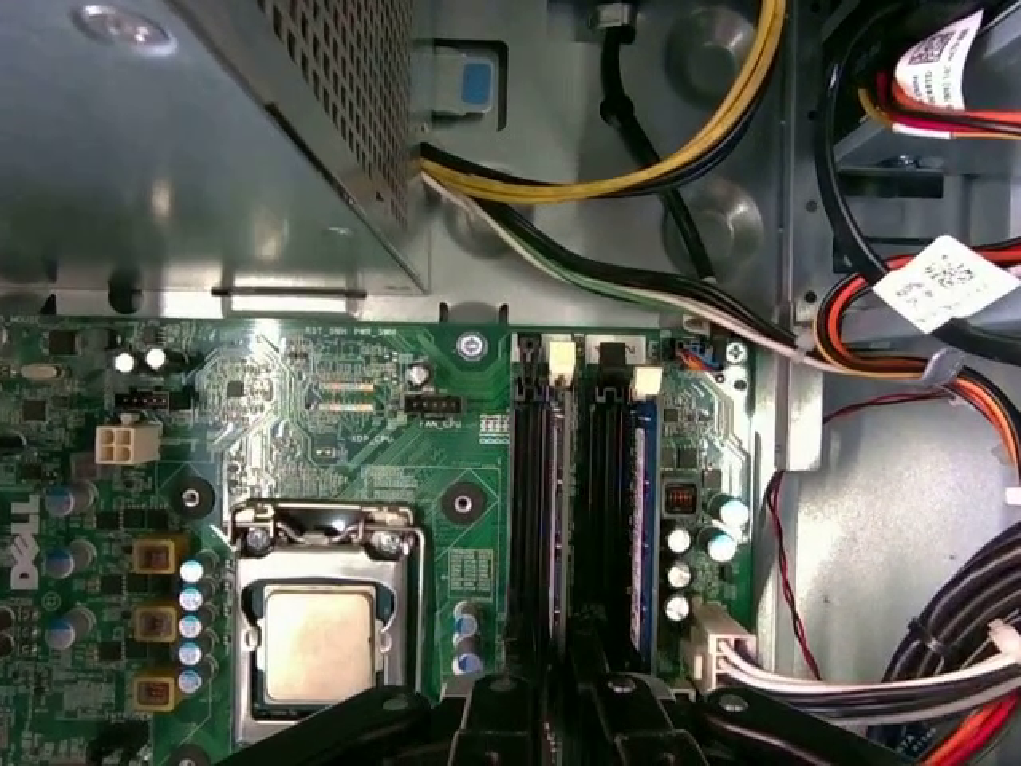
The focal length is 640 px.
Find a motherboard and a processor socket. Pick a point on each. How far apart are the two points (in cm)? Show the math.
Motherboard: at (267, 519), depth ≈ 17.1 cm
Processor socket: at (316, 658), depth ≈ 16.9 cm
Gap across the image ≈ 4.0 cm
Depth gap = 17.1 - 16.9 = 0.2 cm
Straight-line distance = √(gap across the image² + depth gap²) = √(4.0² + 0.2²) = 4.0 cm
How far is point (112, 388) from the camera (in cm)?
17.4
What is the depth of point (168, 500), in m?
0.17
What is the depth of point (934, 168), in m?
0.18
